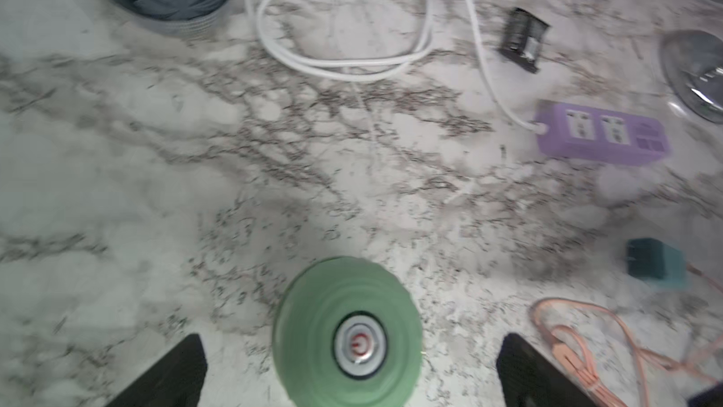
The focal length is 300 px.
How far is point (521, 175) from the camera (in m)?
0.335
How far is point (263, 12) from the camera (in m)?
0.326
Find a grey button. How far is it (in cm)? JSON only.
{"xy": [358, 347], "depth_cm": 14.2}
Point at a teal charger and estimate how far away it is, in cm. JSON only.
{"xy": [654, 266], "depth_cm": 31.0}
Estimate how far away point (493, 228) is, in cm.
30.8
